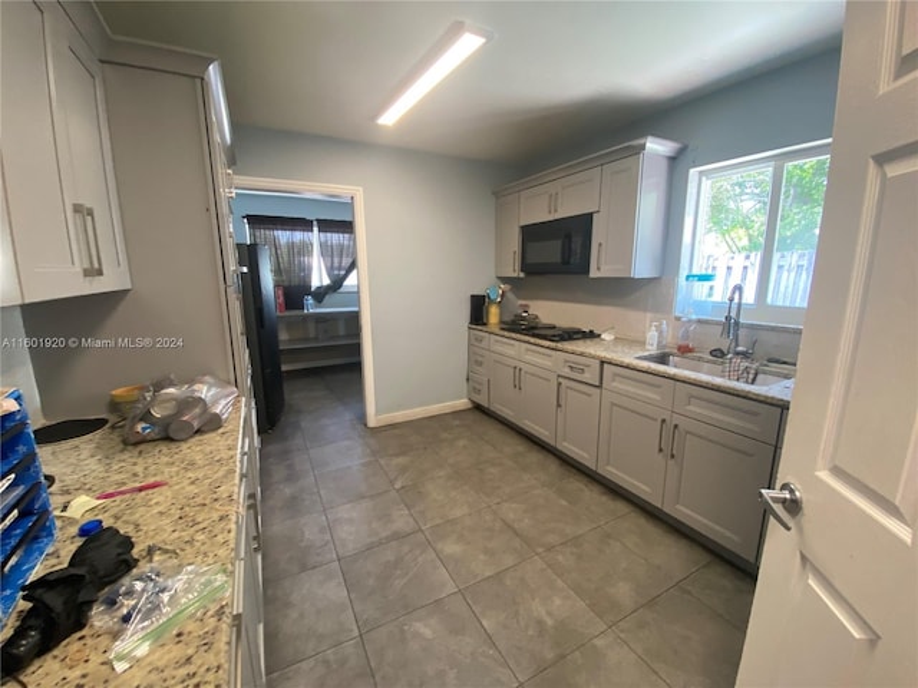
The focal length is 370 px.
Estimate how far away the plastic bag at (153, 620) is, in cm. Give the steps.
Opposite edges: (108, 661), (224, 571)
True size ≈ 26.3 cm
Apparent size = √((224 − 108)² + (661 − 571)²) = 147 px
Distance from the camera = focal length × true size / apparent size = 370 × 26.3 / 147 = 66.2 cm
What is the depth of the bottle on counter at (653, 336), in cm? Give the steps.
Opposite edges: (654, 321), (651, 351)
True size ≈ 20.6 cm
Apparent size = √((654 − 651)² + (351 − 321)²) = 30 px
Distance from the camera = focal length × true size / apparent size = 370 × 20.6 / 30 = 254.1 cm
